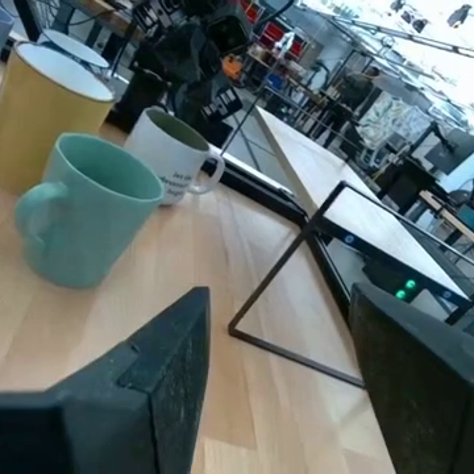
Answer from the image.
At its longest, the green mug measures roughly 4.6in.
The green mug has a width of 3.0in.
